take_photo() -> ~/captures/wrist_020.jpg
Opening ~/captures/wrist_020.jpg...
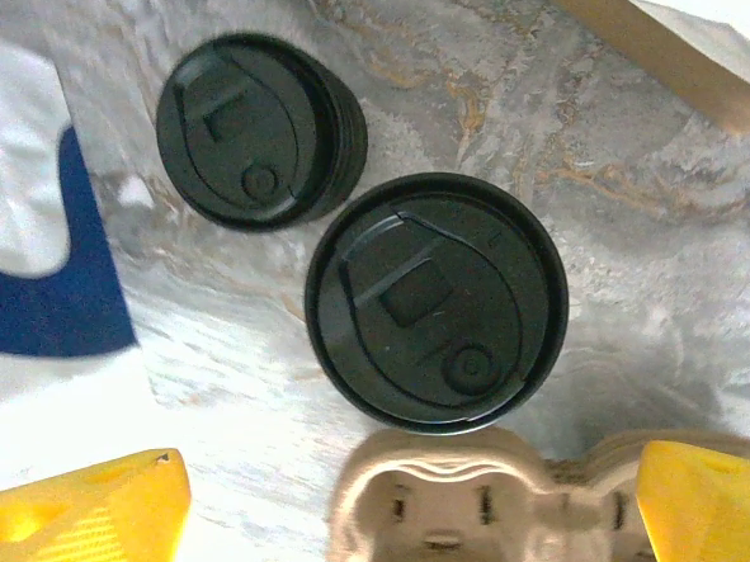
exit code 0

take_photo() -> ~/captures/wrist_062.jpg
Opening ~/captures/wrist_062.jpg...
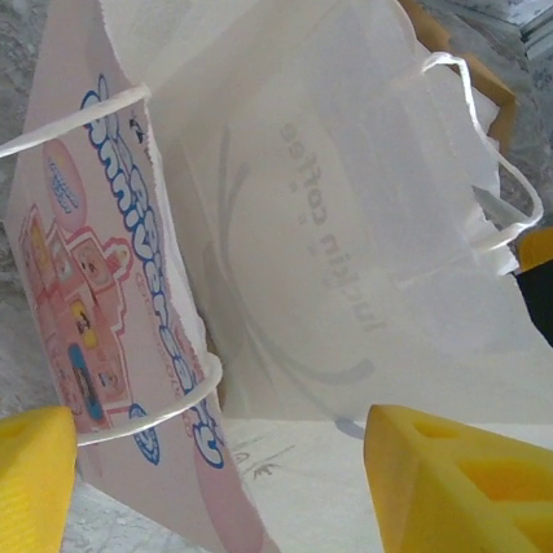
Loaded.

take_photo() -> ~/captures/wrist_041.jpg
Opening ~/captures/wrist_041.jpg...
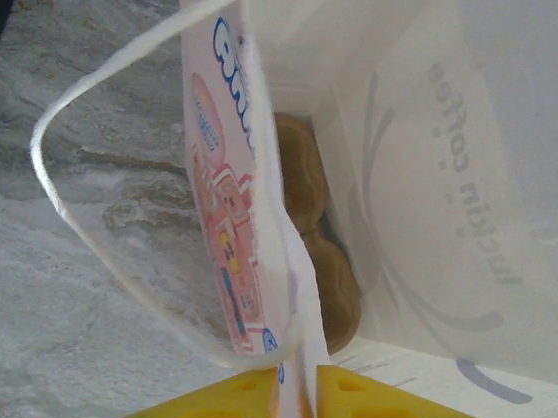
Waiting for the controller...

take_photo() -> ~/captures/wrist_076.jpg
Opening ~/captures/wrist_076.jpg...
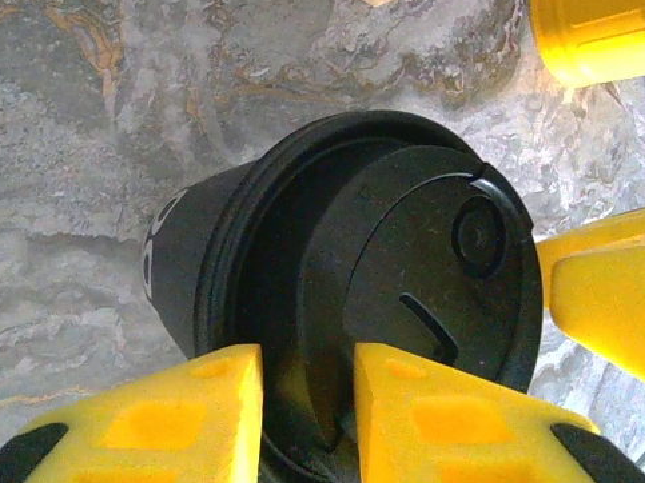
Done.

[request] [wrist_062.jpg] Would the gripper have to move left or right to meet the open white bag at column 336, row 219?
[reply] Right.
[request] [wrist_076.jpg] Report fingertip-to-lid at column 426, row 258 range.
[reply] 1.4 inches.
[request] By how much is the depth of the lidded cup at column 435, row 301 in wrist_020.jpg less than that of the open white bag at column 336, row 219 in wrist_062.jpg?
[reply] 3.6 inches.
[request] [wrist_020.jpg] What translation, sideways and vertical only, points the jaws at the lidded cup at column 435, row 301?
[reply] Right: 0.3 inches, up: 0.1 inches.
